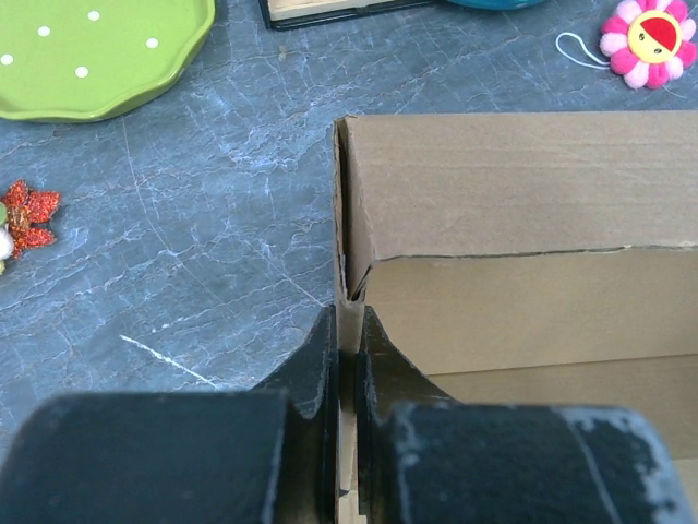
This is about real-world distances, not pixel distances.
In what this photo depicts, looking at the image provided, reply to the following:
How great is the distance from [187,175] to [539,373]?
25.8cm

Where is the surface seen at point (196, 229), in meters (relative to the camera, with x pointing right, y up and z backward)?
(-0.101, 0.021, -0.272)

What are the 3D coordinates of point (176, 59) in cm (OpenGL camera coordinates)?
(-11.4, 13.0, -27.1)

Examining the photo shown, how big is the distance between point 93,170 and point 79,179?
10 millimetres

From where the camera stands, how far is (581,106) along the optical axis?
1.034ft

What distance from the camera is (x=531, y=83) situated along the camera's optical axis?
31.5cm

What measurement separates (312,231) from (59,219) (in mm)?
158

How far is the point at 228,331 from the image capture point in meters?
0.26

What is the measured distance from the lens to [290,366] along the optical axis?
94 mm

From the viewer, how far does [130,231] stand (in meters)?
0.27

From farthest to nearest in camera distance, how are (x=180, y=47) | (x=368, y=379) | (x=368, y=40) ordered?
(x=368, y=40)
(x=180, y=47)
(x=368, y=379)

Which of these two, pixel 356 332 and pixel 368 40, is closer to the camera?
pixel 356 332

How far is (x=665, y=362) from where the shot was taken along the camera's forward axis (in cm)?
27.8

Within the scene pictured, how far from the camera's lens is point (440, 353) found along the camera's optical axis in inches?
9.43

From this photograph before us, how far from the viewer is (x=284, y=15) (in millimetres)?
297

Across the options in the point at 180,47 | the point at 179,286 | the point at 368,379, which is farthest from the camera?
the point at 180,47

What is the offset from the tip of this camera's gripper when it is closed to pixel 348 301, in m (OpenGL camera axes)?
(0.000, 0.010, 0.051)

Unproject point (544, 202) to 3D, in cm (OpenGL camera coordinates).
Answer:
(4.4, 1.4, -10.0)

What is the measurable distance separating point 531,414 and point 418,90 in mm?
306

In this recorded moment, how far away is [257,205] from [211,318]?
77 mm

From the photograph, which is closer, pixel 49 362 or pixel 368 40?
pixel 49 362

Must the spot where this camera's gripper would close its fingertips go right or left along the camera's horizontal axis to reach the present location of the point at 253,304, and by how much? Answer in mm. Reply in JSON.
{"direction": "left", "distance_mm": 61}

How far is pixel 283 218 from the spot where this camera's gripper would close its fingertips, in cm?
14.4

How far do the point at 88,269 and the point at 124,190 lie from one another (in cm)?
5.4

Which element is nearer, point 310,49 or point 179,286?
point 179,286

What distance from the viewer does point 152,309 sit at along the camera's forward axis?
25.9 cm

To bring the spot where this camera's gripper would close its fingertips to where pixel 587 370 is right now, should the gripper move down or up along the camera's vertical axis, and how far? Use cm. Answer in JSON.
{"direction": "down", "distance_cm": 5.0}
